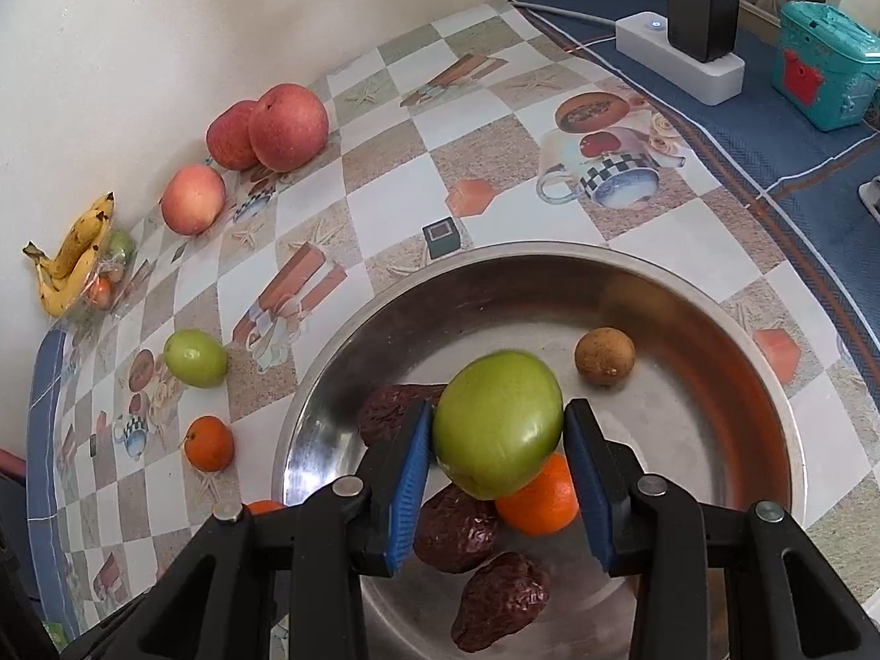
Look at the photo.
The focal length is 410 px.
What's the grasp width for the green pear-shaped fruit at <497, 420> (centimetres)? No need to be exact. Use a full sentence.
The estimated width of the green pear-shaped fruit at <497, 420> is 4 cm.

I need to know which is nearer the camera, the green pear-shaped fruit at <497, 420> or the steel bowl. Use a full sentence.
Between the green pear-shaped fruit at <497, 420> and the steel bowl, the lens is nearest to the green pear-shaped fruit.

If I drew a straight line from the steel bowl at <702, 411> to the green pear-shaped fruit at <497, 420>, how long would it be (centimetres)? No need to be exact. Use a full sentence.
The steel bowl at <702, 411> and the green pear-shaped fruit at <497, 420> sit about 11 cm from each other.

